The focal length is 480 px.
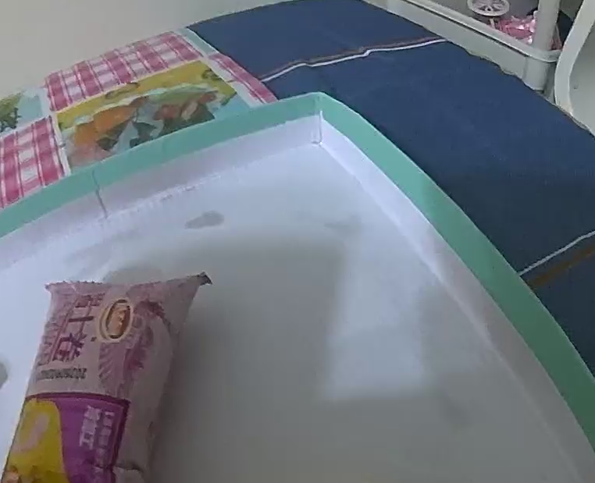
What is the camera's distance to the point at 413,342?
17.1 centimetres

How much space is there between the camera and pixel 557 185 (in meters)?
0.243

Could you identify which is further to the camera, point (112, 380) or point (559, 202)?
point (559, 202)

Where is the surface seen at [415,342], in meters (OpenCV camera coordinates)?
(0.044, 0.036, 0.171)

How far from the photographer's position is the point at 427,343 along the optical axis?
0.170 metres

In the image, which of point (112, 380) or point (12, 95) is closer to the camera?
point (112, 380)

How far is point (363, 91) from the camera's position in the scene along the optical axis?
311 millimetres

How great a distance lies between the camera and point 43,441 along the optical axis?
111 millimetres

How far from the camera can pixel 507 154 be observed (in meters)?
0.261

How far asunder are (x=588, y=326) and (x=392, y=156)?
0.369 ft

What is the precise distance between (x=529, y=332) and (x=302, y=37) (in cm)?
32.1

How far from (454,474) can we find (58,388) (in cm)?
12.6

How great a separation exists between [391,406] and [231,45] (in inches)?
12.77

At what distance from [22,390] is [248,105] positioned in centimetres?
20.9

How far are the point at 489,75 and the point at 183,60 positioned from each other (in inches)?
9.08

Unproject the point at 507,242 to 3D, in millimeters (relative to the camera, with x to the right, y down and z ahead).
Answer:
(98, -4, 212)

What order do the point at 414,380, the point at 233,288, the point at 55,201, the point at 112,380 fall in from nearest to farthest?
the point at 112,380
the point at 414,380
the point at 233,288
the point at 55,201

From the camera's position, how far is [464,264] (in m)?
0.181

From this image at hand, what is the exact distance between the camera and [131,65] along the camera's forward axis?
1.194 feet

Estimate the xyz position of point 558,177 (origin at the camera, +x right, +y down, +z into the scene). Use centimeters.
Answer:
(14.7, -4.6, 24.8)

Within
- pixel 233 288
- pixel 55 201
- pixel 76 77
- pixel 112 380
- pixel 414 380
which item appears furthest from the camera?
pixel 76 77

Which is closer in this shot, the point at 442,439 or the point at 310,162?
the point at 442,439

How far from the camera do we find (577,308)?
7.25 inches
